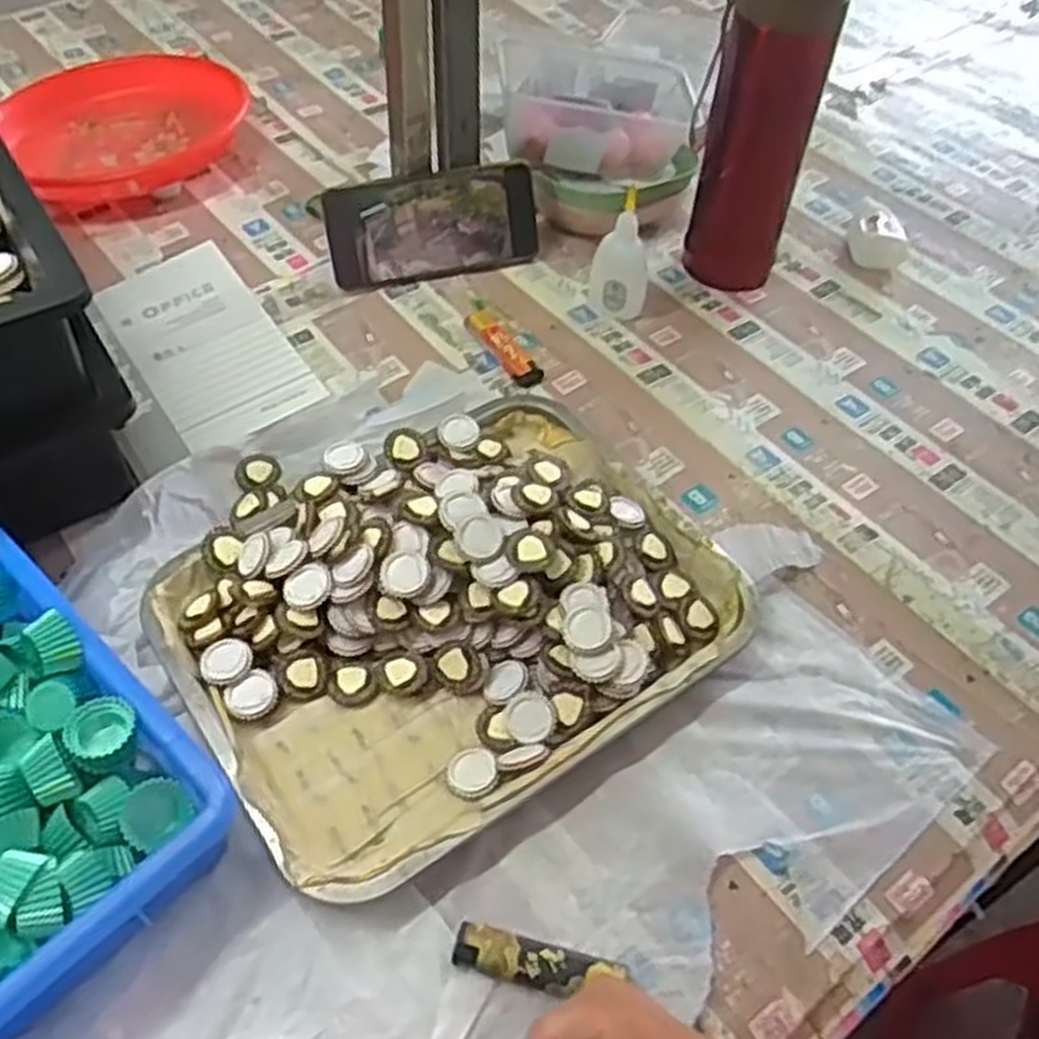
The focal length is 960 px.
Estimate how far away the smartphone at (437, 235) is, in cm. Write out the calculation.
Edge pixels: (326, 241), (535, 205)
True size across the view ~ 16.6 cm
Size in pixels = sqrt((535 - 326)**2 + (241 - 205)**2) = 212 px
Distance = focal length * true size / size in pixels = 960 * 16.6 / 212 = 75.2 cm
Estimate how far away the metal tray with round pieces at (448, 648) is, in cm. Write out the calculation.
Edge pixels: (276, 865), (728, 554)
True size across the view ~ 31.8 cm
Size in pixels = sqrt((728 - 276)**2 + (865 - 554)**2) = 549 px
Distance = focal length * true size / size in pixels = 960 * 31.8 / 549 = 55.6 cm
